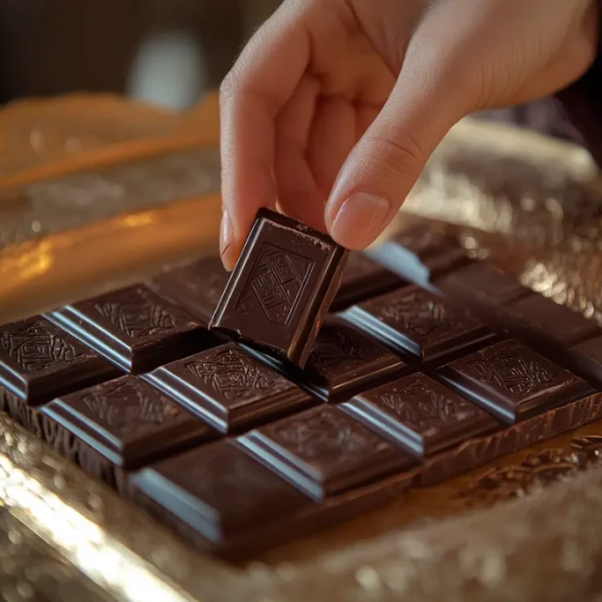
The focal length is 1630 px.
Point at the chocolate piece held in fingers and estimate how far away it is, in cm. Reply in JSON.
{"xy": [281, 287], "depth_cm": 36.1}
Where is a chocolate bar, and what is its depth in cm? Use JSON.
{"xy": [274, 408], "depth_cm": 34.8}
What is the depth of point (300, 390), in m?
0.354
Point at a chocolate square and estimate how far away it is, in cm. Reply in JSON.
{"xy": [215, 491], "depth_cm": 31.8}
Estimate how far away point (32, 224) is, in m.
0.429
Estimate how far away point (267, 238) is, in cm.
36.7
